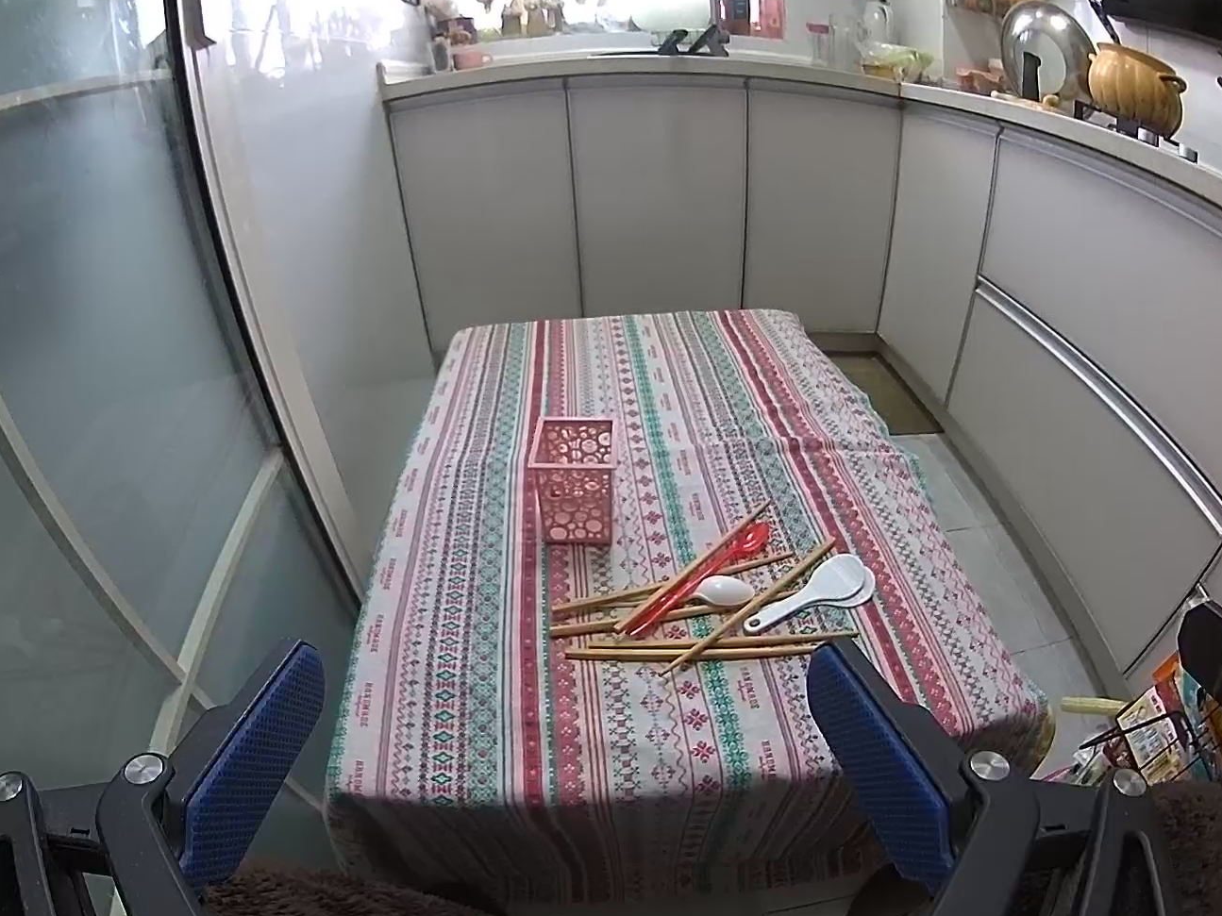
Would the pink basket make it through a 10 cm-wide passage? Answer yes or no.
Yes
Report the longest visible dimension of the pink basket. (Unit: centimeters)
Roughly 12.2 cm
Is the chopstick @ (757, 510) nearer to the camera than the white plastic spoon @ (841, 583), or the other way round?
The white plastic spoon
